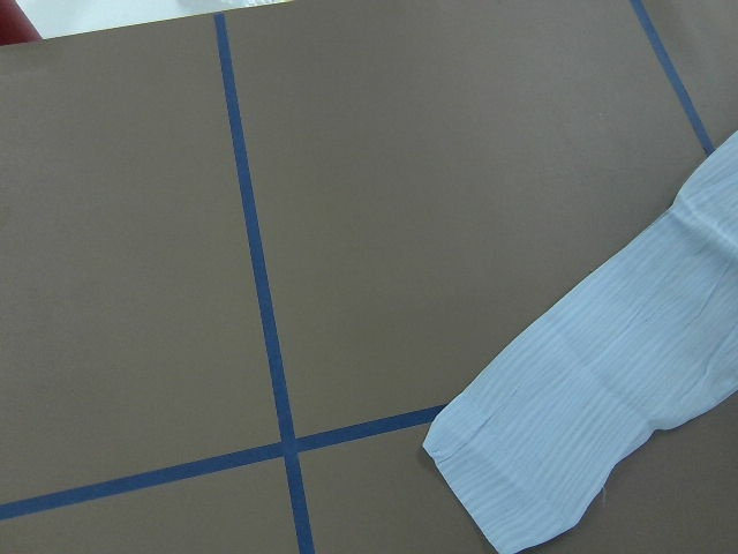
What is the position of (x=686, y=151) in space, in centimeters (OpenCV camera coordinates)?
(27.7, -11.2, 46.7)

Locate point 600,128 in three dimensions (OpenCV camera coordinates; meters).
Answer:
(0.203, -0.133, 0.471)

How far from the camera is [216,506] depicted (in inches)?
14.34

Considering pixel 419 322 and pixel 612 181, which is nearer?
pixel 419 322

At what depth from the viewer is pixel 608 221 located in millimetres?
443

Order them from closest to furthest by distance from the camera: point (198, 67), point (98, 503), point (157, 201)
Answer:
point (98, 503) < point (157, 201) < point (198, 67)

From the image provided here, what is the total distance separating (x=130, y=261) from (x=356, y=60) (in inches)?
10.37

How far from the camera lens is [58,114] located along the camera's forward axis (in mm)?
460

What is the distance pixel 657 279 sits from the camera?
0.42 m

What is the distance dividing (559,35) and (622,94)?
0.08 meters

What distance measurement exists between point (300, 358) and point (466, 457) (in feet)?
0.45

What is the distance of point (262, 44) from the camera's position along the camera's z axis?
490 mm

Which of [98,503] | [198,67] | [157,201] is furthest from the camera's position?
[198,67]

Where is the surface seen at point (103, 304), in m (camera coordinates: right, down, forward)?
(-0.202, 0.018, 0.407)

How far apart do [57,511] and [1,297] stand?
166mm

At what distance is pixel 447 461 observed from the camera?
0.38m

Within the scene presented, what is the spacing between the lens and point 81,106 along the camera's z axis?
0.46 metres

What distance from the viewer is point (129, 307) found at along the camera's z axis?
40.7 cm

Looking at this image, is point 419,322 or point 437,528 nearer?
point 437,528

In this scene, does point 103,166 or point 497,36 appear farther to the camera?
point 497,36

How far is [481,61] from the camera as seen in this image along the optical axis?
1.610ft

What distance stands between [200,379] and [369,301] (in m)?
0.14

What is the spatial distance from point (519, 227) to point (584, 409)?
148 millimetres
